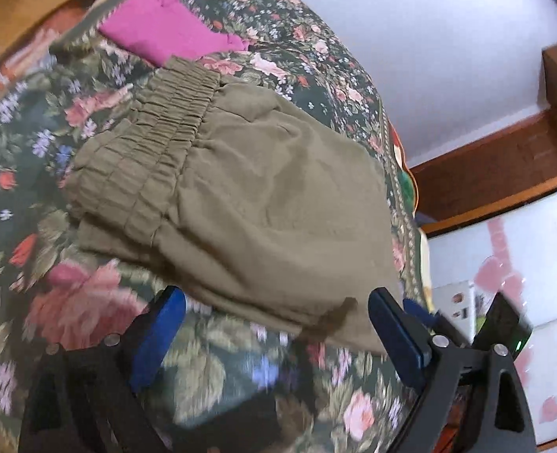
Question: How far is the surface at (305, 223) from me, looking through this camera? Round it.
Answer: 0.15 m.

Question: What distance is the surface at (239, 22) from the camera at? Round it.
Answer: 0.40 m.

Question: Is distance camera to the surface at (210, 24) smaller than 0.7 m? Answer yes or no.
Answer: Yes.

